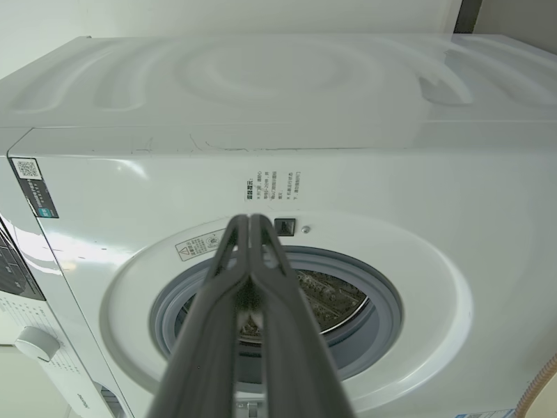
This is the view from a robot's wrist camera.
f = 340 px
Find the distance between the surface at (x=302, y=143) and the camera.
approximately 301 millimetres
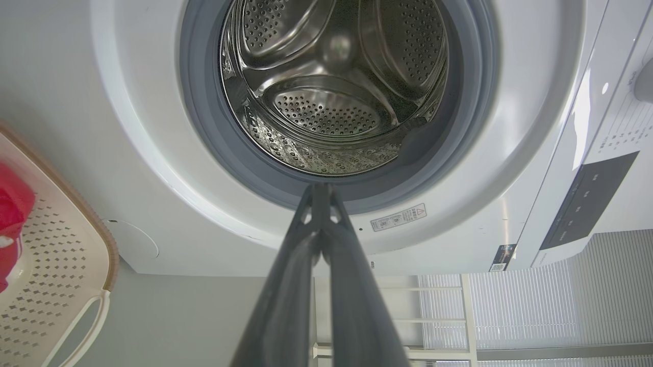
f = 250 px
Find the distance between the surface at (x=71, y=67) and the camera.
approximately 272 millimetres
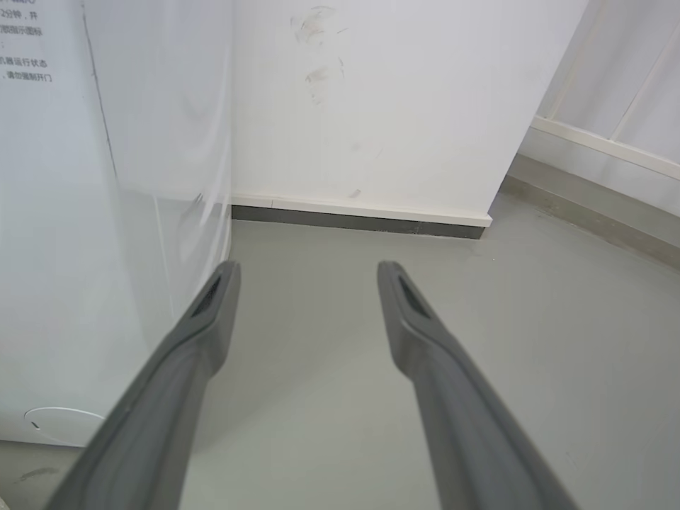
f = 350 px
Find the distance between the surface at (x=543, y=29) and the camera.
approximately 724 millimetres
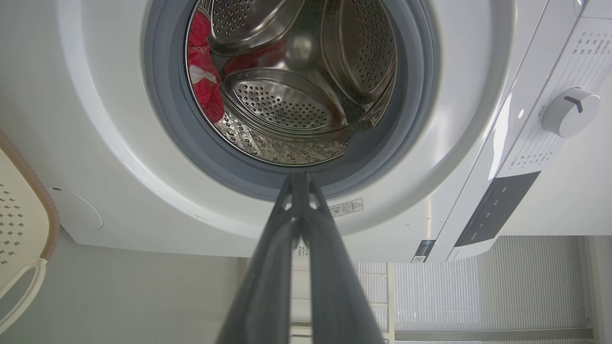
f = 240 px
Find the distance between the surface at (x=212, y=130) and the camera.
approximately 403 millimetres
